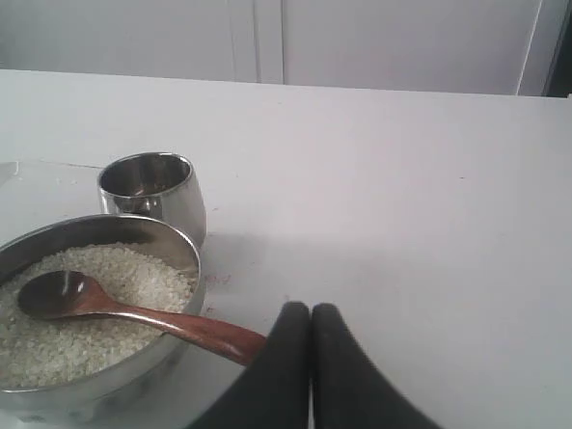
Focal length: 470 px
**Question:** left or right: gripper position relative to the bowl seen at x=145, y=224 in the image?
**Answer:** Right

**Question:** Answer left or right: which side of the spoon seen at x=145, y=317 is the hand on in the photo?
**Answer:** Right

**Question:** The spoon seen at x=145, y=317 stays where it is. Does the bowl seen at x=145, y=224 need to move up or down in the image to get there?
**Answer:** Down

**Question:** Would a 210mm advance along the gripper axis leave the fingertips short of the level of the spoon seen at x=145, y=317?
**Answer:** No

